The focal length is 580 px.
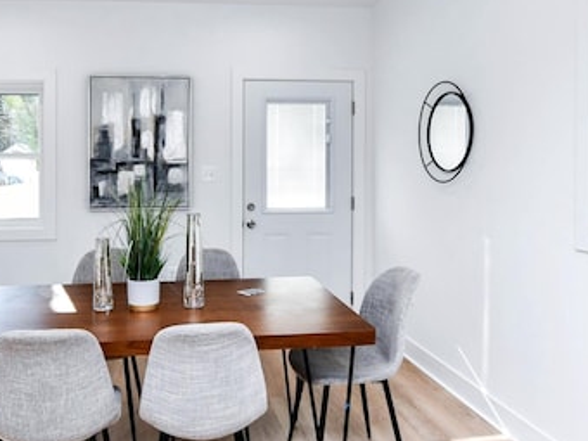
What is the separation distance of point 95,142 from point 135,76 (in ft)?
1.90

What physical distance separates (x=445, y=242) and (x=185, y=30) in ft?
8.03

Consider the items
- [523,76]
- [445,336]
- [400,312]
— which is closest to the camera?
[400,312]

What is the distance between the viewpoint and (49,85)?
413cm

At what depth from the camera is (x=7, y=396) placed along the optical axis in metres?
1.69

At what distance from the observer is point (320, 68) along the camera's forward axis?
457 cm

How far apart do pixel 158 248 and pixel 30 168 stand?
8.13 feet

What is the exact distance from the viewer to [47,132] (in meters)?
4.15

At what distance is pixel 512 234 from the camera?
3.00 meters

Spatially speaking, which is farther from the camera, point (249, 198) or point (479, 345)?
point (249, 198)

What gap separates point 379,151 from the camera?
15.1ft

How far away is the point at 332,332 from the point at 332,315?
0.22 meters

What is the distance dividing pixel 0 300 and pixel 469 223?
2.46 meters

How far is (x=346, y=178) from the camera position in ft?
15.4

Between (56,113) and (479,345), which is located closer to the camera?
(479,345)

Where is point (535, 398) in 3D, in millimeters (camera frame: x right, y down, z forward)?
(1086, 812, 2827)

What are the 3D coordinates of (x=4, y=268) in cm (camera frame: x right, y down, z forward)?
(-219, 37, 417)

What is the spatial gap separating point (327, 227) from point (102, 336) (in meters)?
2.91

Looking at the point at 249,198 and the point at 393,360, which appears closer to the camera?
the point at 393,360

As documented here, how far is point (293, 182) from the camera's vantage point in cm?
460

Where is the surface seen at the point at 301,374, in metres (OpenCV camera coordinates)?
(0.02, 0.64, 2.44)

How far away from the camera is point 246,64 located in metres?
4.44

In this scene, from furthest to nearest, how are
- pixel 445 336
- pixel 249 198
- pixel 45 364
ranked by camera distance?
1. pixel 249 198
2. pixel 445 336
3. pixel 45 364
